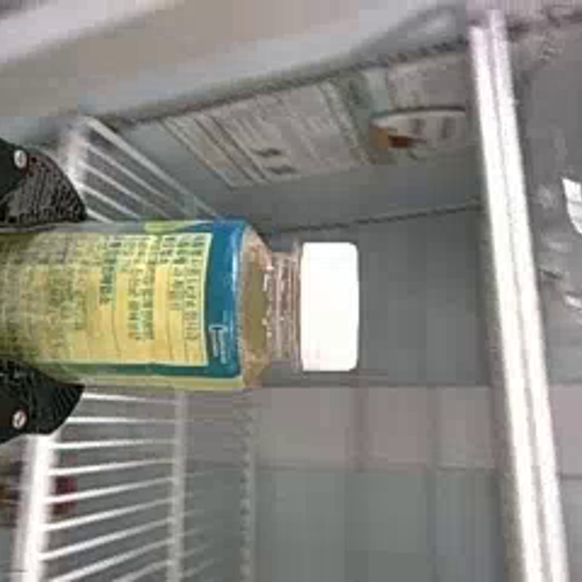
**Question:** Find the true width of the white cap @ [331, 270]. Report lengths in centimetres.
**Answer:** 1.6 cm

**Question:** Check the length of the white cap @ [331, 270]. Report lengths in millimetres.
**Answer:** 38 mm

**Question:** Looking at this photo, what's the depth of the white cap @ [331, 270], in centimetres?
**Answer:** 15.5 cm

